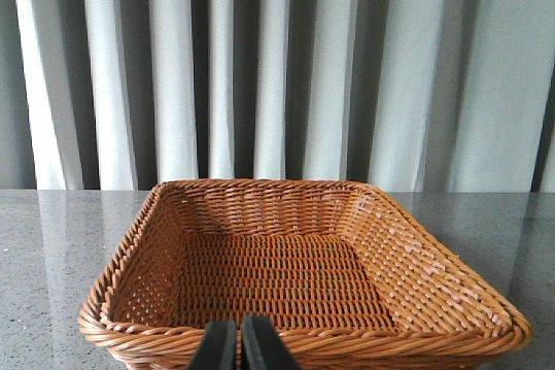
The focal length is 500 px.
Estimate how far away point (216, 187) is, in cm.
56.1
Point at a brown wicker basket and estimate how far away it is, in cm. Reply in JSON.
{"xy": [432, 321], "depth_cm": 35.0}
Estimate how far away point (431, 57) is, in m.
0.702
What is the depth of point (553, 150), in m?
0.760
